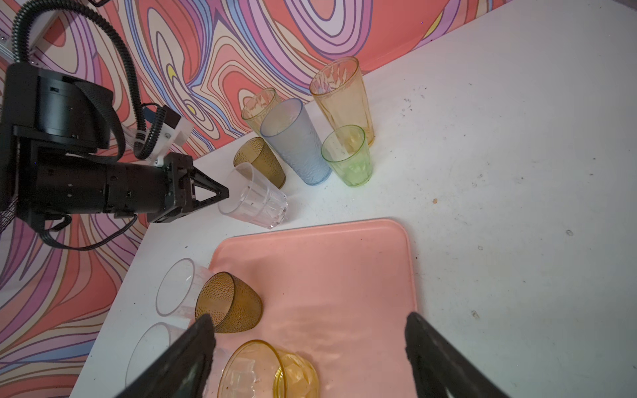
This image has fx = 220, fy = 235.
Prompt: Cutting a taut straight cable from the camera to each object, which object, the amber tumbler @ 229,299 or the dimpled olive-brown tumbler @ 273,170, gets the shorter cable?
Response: the amber tumbler

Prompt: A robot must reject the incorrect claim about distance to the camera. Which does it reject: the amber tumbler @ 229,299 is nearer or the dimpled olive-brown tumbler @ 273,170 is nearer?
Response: the dimpled olive-brown tumbler is nearer

